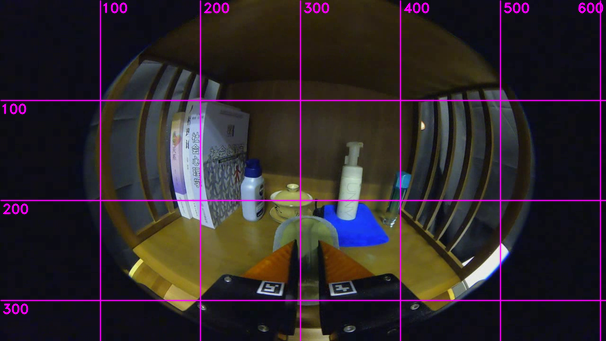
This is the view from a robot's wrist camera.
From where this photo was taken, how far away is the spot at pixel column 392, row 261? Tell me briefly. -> Estimated at 0.189 m.
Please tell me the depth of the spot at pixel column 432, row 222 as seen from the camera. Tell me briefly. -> Close to 0.232 m.
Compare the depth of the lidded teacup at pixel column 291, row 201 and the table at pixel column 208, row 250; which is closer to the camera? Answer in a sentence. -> The table is closest.
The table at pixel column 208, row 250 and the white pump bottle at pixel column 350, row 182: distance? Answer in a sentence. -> It comes to 0.289 m.
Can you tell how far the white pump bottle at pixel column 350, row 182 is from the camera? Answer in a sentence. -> The white pump bottle at pixel column 350, row 182 sits about 0.292 m away.
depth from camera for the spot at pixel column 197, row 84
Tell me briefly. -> About 0.210 m.
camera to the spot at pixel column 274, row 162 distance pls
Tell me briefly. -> Maybe 0.375 m.
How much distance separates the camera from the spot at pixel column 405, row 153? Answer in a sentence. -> It's roughly 0.352 m from the lens.
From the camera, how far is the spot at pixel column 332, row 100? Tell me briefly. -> Estimated at 0.328 m.
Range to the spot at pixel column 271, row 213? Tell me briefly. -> 0.297 m, roughly.
